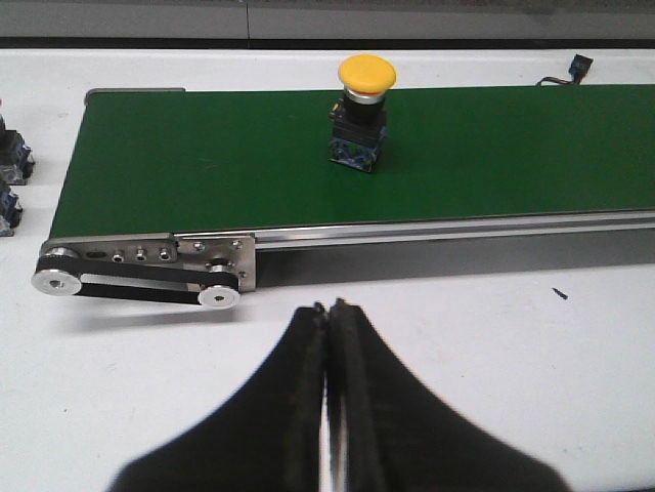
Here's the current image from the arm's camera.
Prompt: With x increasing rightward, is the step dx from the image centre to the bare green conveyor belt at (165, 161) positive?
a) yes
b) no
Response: b)

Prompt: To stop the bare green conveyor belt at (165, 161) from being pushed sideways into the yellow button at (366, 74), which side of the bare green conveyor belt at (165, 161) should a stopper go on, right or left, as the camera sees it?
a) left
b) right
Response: b)

